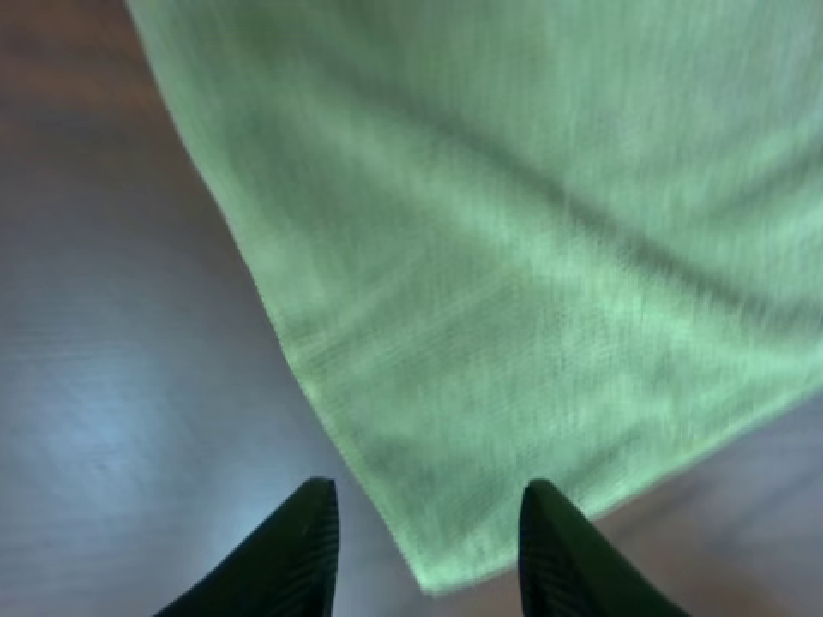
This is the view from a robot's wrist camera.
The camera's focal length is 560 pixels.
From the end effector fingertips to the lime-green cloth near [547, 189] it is 163 millimeters.
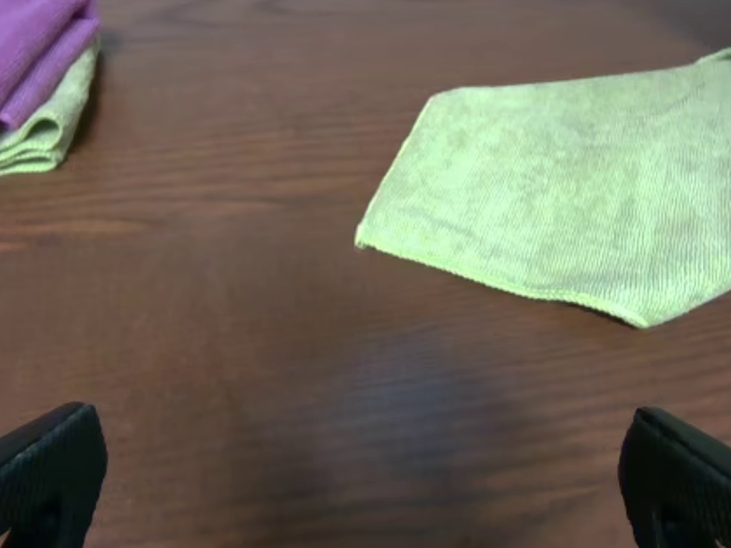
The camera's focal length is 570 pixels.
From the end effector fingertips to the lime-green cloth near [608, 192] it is 275 millimeters.
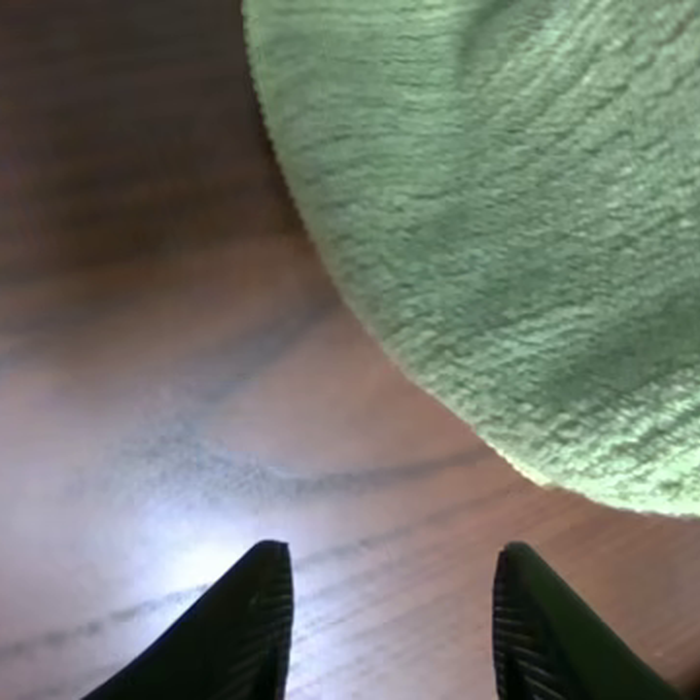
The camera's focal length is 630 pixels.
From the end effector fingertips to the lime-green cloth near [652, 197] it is 83 millimeters.
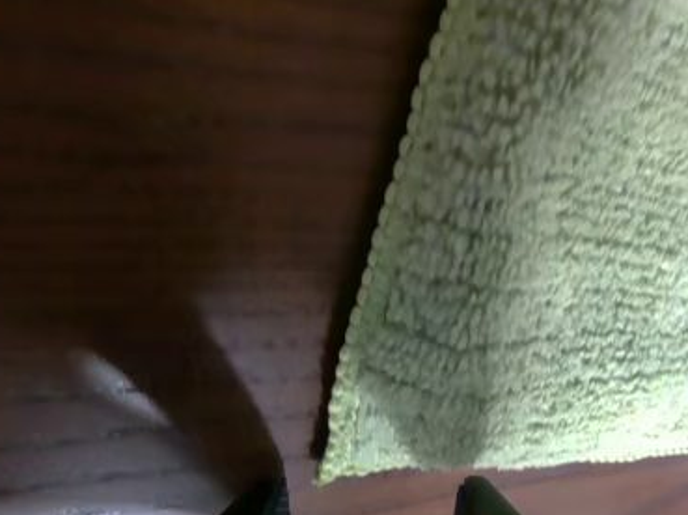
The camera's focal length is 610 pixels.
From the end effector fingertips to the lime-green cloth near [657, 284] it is 63 millimeters.
